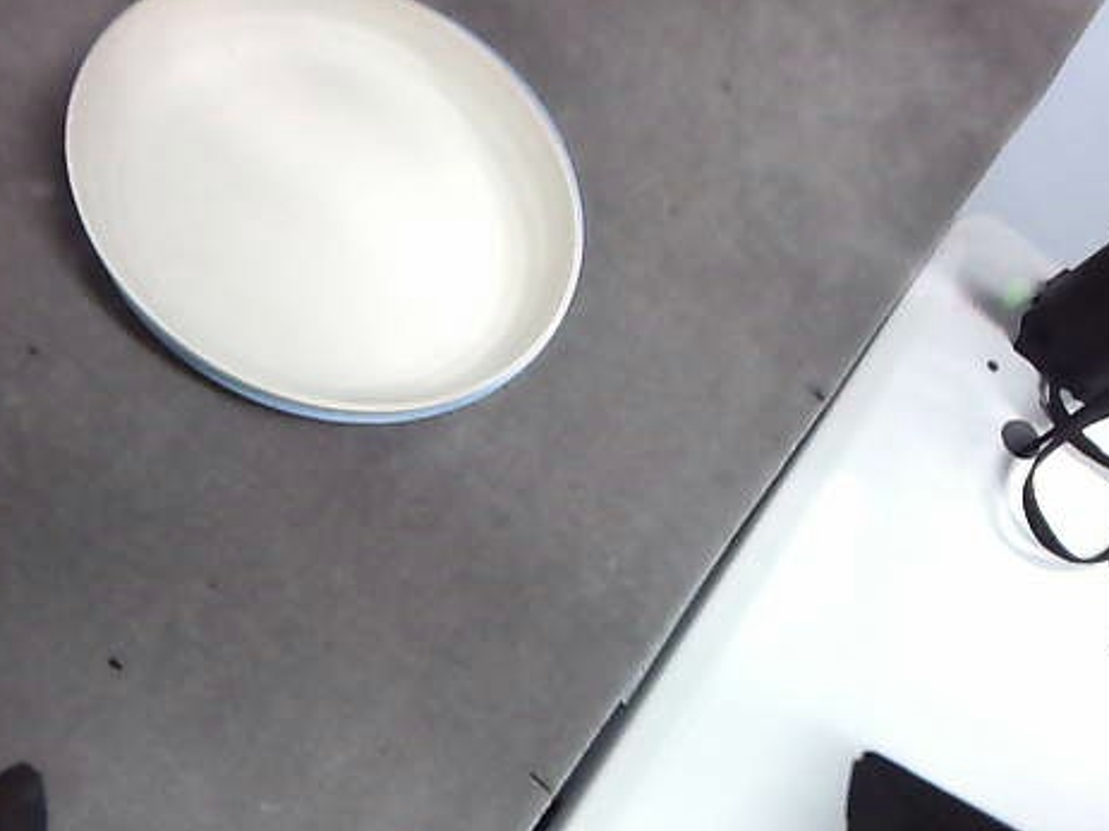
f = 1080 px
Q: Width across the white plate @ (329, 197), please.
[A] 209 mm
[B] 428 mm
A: [A]
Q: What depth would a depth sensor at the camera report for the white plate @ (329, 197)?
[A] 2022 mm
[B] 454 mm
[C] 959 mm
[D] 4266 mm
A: [B]
